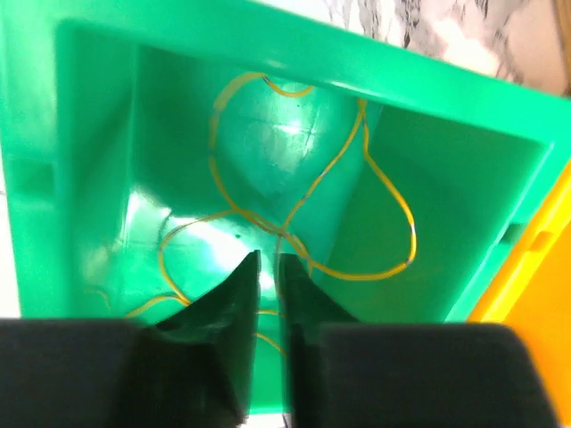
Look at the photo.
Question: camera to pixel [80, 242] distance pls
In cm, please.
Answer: 7.6

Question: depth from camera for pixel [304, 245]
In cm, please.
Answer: 17.5

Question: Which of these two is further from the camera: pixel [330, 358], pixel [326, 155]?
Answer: pixel [326, 155]

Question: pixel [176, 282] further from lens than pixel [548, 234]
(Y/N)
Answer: Y

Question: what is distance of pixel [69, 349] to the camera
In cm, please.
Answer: 3.1

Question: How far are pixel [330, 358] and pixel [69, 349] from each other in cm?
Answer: 2.4

